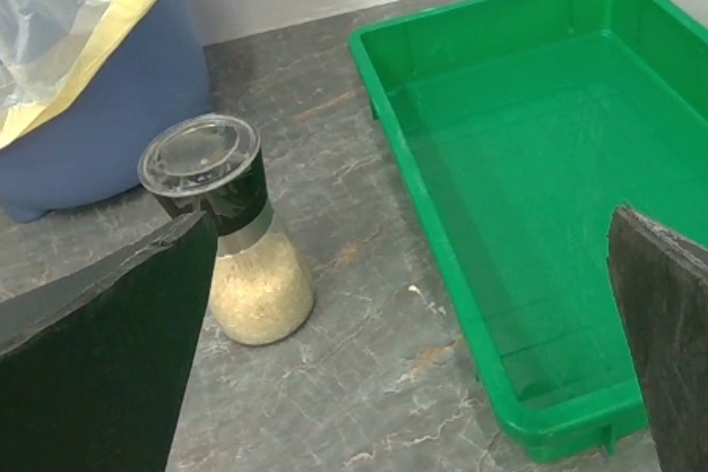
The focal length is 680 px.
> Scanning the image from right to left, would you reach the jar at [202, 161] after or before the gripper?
after
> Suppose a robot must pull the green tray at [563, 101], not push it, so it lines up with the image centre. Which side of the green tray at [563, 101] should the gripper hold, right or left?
left
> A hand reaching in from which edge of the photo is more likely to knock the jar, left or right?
left
